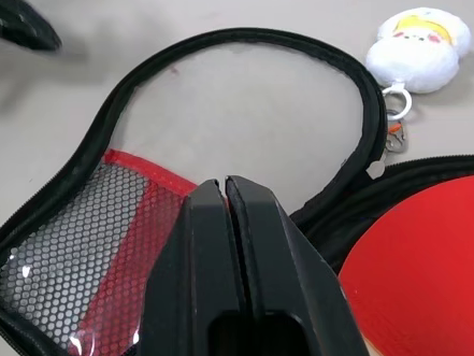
The small white plush charm @ x=420, y=44 appears at a camera distance of 25.9 cm.
Side to side, the width of the small white plush charm @ x=420, y=44 is about 5.5 cm.
